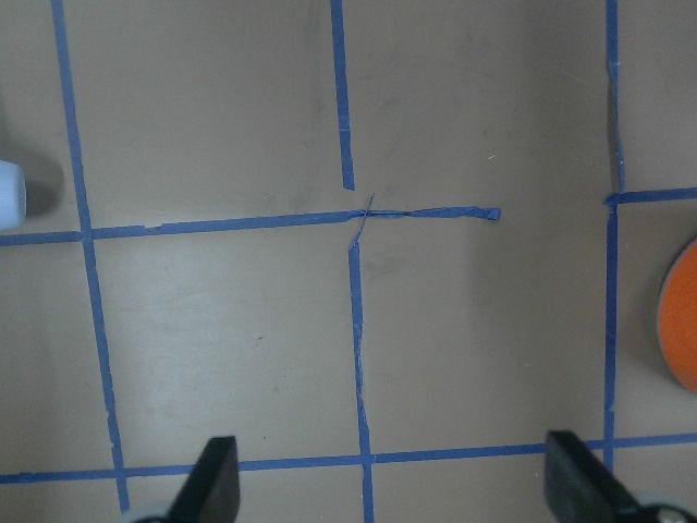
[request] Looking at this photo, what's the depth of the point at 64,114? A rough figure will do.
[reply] 445 millimeters from the camera.
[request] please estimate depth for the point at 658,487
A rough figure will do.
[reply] That's 495 millimeters.
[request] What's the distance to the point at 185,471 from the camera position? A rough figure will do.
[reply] 496 millimeters, roughly.
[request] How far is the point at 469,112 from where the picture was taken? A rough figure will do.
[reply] It's 442 millimeters away.
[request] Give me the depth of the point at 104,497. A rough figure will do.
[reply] 501 millimeters, roughly.
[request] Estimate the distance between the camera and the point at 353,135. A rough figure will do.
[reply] Roughly 445 millimeters.
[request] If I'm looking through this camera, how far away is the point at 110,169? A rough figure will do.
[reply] 452 millimeters or so.
